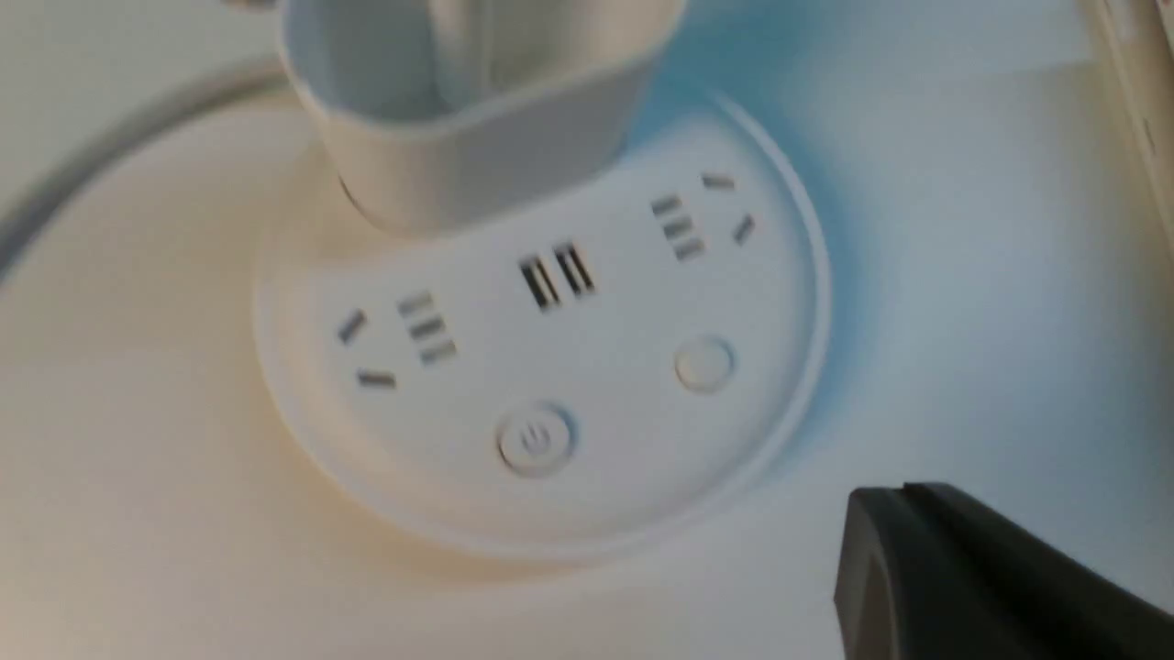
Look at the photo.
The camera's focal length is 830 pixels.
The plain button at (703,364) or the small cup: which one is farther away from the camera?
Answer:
plain button
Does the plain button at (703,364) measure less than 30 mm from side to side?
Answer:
Yes.
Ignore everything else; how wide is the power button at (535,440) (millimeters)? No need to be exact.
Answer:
16
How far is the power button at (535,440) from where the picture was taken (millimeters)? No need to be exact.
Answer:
178
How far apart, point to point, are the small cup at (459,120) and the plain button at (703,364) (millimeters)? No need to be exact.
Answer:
81
